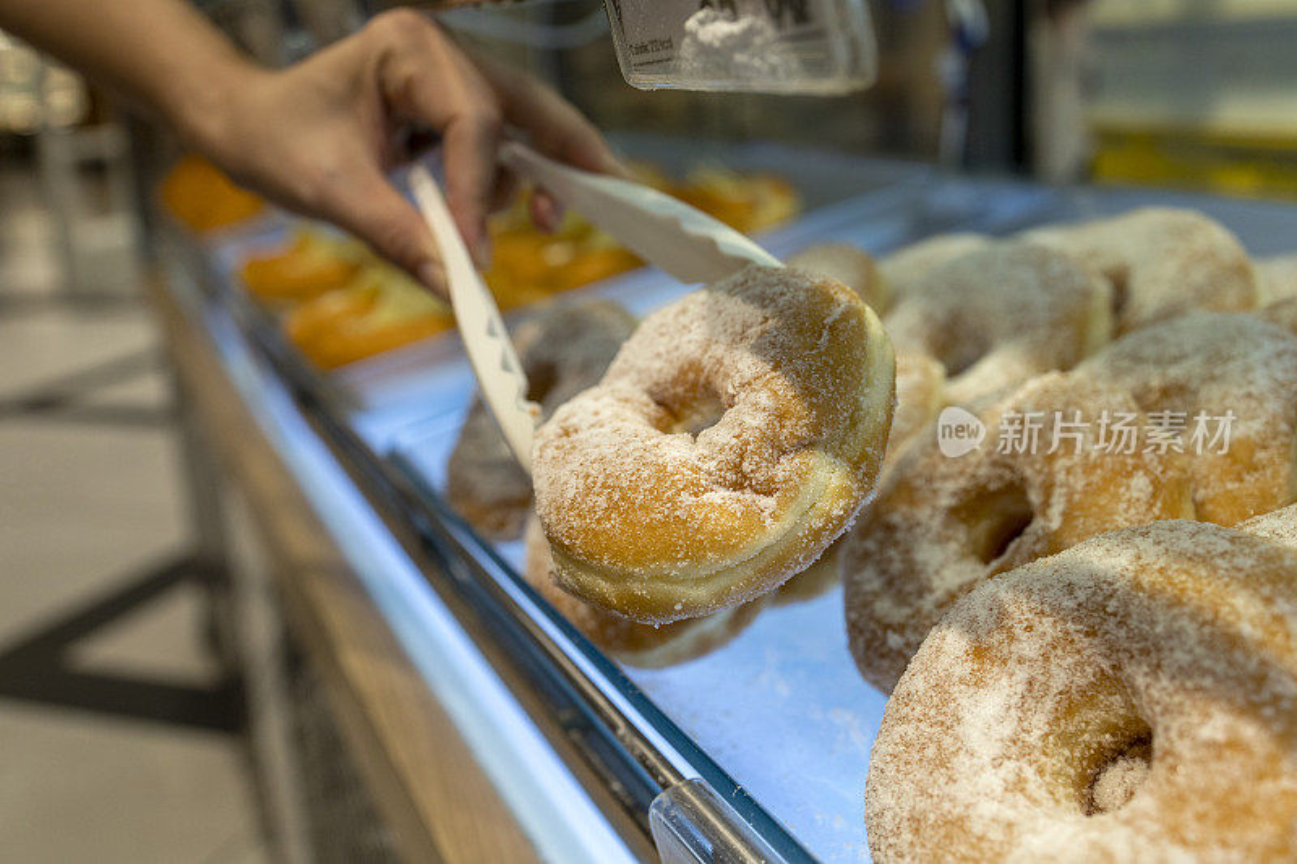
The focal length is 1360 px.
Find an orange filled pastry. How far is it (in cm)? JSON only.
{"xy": [367, 318], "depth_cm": 68.7}
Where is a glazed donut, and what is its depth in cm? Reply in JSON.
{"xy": [719, 448], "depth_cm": 27.7}
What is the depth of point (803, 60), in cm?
29.7
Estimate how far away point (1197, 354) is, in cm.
29.9
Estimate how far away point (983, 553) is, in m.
0.295
